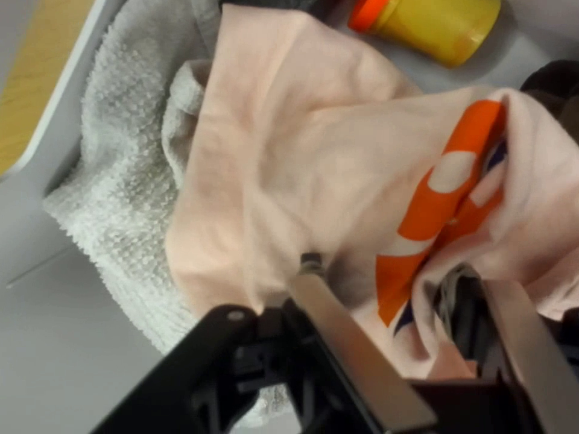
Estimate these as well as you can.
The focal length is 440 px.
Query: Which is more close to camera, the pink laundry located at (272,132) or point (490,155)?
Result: Point (490,155).
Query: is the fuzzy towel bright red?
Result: no, it's light grey
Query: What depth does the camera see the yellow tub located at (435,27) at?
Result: It's roughly 197 mm from the lens.
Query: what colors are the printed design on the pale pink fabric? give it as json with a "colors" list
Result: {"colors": ["orange", "white", "dark blue"]}
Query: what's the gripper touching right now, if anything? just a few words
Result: the light pink cloth
